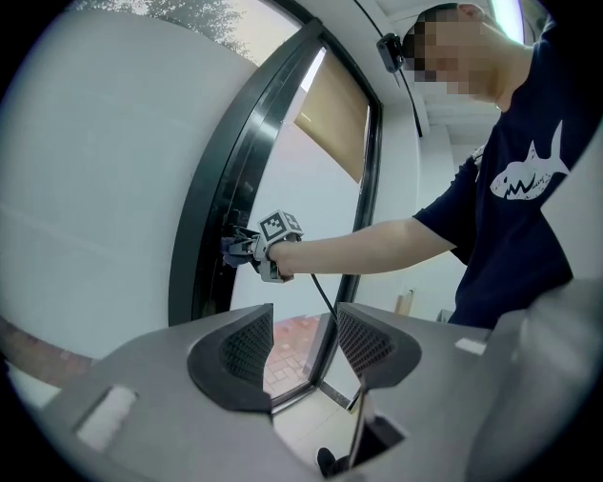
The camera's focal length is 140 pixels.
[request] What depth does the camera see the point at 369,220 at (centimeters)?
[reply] roughly 90.1 centimeters
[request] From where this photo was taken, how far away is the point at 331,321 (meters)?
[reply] roughly 0.877 meters
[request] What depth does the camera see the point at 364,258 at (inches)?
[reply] roughly 10.7 inches
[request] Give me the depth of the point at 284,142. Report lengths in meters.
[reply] roughly 0.478 meters
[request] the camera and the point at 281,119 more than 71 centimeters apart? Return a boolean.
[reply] false
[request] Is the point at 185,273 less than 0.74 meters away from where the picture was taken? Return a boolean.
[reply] true
